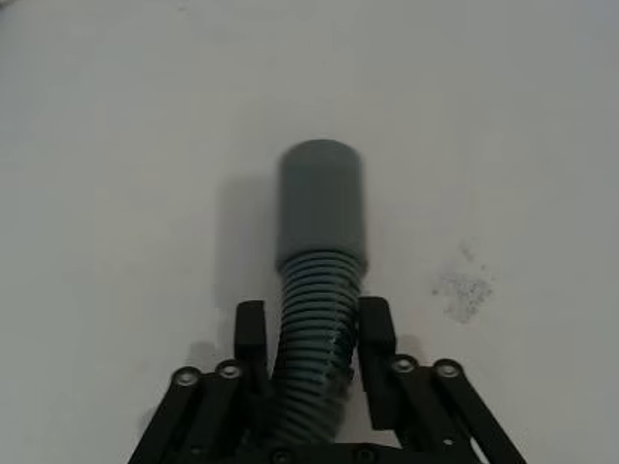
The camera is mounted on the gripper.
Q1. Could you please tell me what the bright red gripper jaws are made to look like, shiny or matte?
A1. The gripper jaws are actually black rather than bright red, and they look mostly matte.

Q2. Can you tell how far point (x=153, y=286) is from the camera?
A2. 17.5 cm.

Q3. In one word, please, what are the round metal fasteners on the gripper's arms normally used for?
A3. Fastening

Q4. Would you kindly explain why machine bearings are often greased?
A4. Grease reduces friction and wear between the moving parts of a bearing.

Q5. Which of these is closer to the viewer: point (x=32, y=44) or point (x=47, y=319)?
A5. Point (x=47, y=319).

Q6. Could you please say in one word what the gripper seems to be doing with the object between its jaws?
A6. Grasping

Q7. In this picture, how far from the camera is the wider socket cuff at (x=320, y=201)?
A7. 18.1 cm.

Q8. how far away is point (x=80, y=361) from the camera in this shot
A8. 16.5 cm.

